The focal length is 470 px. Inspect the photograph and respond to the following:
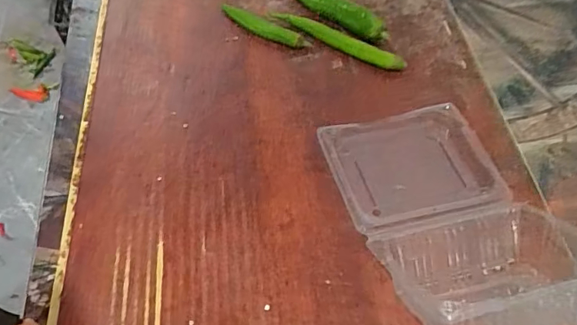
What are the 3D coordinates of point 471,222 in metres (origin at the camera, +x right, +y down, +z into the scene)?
(0.146, 0.048, 0.386)

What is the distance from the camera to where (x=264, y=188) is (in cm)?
41.3

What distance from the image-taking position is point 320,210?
15.98 inches

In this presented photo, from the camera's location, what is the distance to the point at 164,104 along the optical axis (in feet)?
1.54

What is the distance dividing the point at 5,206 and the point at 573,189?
1.28m

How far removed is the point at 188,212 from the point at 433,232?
0.657 ft

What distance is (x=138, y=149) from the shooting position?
44.0 cm

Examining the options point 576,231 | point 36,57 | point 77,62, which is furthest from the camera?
point 36,57

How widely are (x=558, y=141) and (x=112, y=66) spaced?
463 mm

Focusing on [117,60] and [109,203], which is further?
[117,60]

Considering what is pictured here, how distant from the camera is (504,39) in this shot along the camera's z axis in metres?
0.56

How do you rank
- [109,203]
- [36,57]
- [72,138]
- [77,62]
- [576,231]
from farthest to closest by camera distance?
[36,57], [77,62], [72,138], [109,203], [576,231]

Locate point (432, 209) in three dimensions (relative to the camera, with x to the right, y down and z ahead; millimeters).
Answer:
(116, 38, 387)

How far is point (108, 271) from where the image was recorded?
1.200 ft

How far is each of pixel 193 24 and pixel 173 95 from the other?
4.21 inches

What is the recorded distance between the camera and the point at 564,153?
46.9cm

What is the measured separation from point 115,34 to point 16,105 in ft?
3.60

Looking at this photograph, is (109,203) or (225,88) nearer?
(109,203)

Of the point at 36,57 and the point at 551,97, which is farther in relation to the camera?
the point at 36,57

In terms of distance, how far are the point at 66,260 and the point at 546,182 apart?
42.6 cm

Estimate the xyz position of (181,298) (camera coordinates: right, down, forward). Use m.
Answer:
(-0.081, 0.102, 0.351)

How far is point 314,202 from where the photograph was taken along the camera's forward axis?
1.345 ft

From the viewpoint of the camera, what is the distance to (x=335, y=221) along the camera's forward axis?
0.40 m
